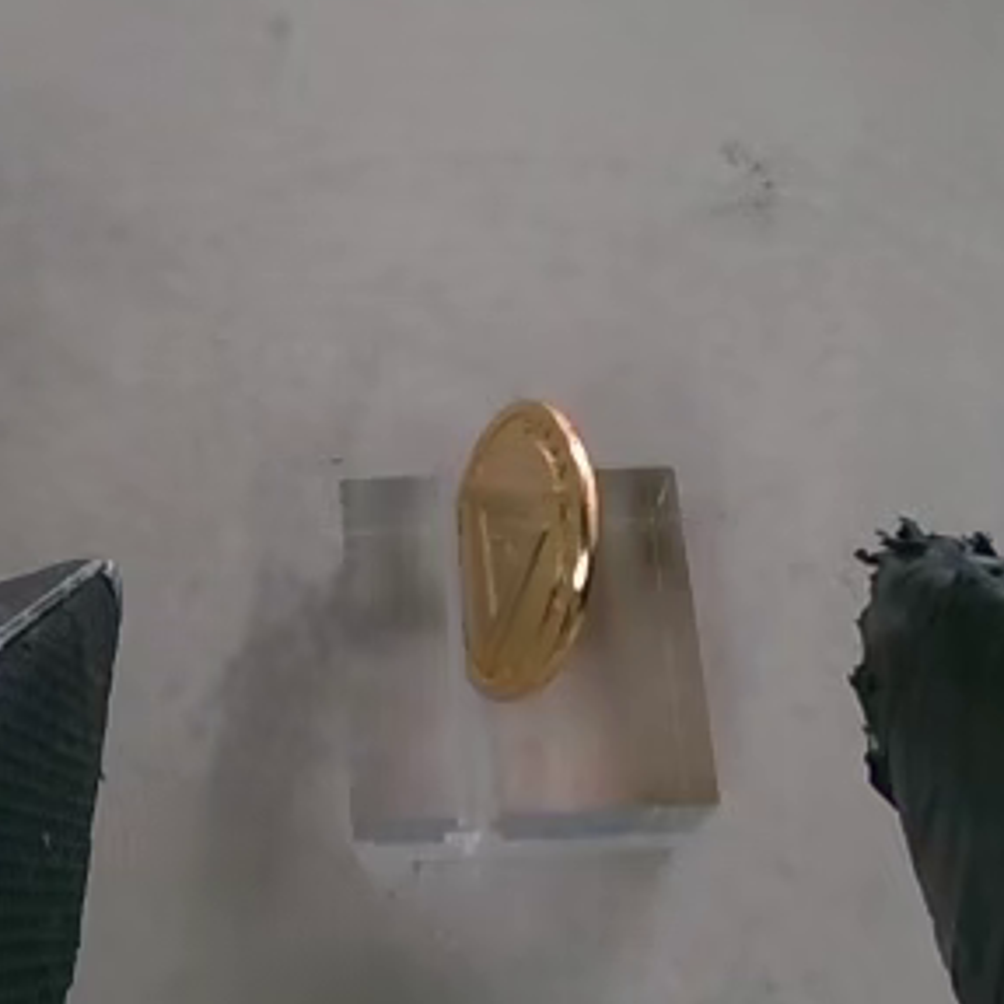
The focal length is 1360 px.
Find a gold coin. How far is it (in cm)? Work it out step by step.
Location: (526, 488)
Edges: (528, 404), (528, 690)
Apparent size = 690 − 404 = 286 px
Physical size ≈ 2.7 cm
Distance from the camera = focal length × physical size / apparent size = 1360 × 2.7 / 286 = 12.8 cm
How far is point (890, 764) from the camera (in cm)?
9.9
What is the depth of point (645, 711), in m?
0.129
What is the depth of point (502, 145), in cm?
16.3
